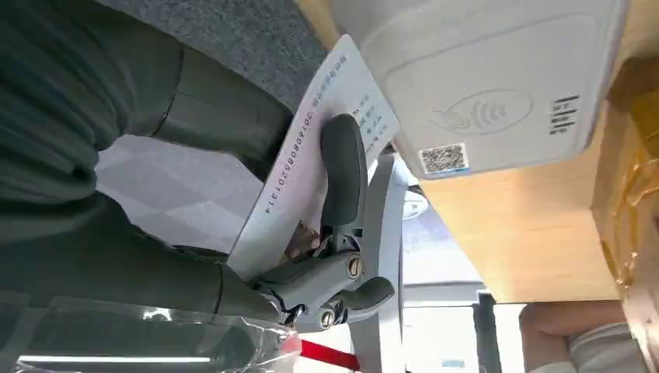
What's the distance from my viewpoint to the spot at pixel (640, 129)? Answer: Its depth is about 15.0 centimeters.
